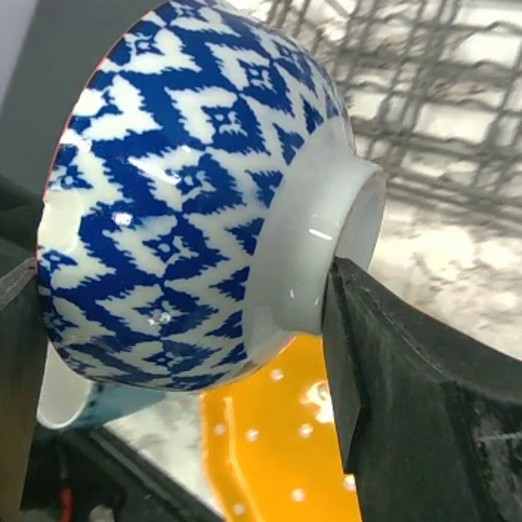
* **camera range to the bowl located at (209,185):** 5 in
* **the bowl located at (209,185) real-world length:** 4 in
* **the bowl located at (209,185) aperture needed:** 3 in
